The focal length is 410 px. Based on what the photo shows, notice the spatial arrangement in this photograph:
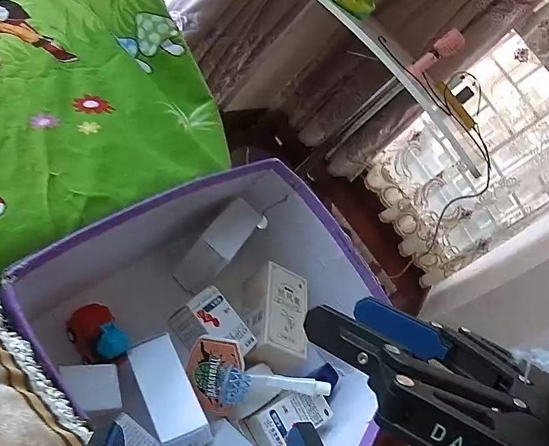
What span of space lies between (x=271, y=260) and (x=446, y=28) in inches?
52.15

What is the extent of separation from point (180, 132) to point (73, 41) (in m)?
0.162

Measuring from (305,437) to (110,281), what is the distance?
291mm

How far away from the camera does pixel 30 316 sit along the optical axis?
10.18 inches

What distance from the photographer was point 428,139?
1605 mm

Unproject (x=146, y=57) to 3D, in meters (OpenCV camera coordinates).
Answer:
(-0.123, -0.181, 0.391)

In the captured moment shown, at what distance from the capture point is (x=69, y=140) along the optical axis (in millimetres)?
275

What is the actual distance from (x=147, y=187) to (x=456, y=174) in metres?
1.508

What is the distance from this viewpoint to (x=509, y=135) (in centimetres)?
140.6

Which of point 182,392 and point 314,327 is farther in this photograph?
point 182,392

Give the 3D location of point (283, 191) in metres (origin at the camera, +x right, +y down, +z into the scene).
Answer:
(0.010, -0.033, 0.433)

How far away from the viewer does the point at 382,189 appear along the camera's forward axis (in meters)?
1.783

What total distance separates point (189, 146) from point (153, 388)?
8.10 inches

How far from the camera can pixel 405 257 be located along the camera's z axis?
174.5 centimetres

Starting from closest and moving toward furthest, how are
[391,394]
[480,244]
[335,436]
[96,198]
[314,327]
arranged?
1. [391,394]
2. [314,327]
3. [96,198]
4. [335,436]
5. [480,244]

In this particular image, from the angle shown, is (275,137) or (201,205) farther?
(275,137)

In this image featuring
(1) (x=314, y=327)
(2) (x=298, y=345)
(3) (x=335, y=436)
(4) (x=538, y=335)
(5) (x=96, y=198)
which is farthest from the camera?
(4) (x=538, y=335)

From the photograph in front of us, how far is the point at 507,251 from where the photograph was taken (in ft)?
4.650

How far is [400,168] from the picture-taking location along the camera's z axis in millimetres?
1714

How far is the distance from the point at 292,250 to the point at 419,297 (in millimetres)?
1442

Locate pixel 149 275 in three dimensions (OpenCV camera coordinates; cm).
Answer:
(-11.9, 4.9, 37.5)

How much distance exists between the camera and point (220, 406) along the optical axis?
1.000ft
